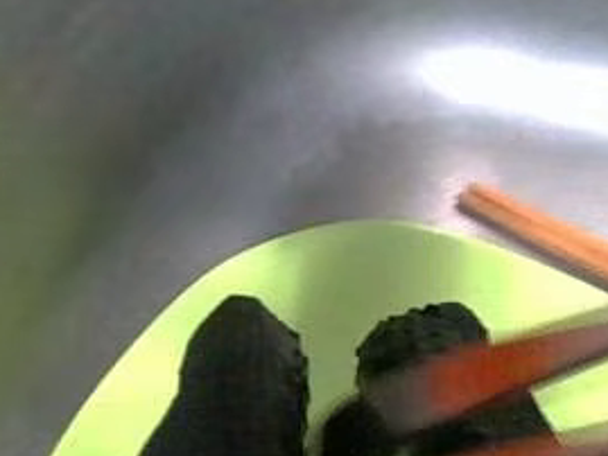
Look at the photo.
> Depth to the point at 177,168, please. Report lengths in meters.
0.251 m.
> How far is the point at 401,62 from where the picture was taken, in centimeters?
27.7 cm.
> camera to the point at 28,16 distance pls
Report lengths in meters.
0.196 m.
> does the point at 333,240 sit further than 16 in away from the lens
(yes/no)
No.
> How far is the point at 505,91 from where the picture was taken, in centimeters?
28.4 cm.
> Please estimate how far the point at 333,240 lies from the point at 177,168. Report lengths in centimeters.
5.0 cm.
